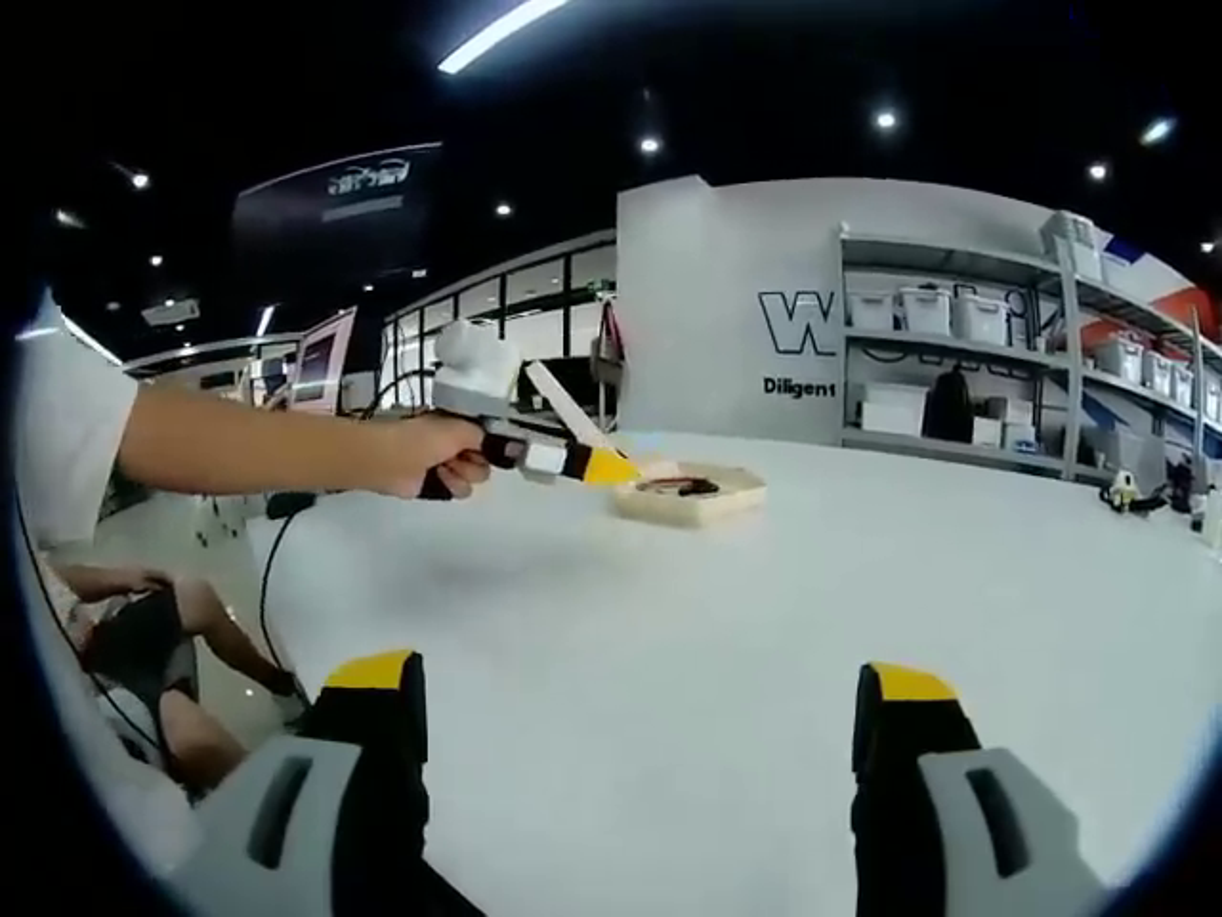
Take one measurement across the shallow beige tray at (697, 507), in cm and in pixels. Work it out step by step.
True size ≈ 17.9 cm
Edge pixels: (615, 489), (762, 499)
Size in the image = √((762 - 615)² + (499 - 489)²) = 147 px
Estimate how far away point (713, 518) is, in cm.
45.0
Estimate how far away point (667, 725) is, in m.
0.174
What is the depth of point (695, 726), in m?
0.171
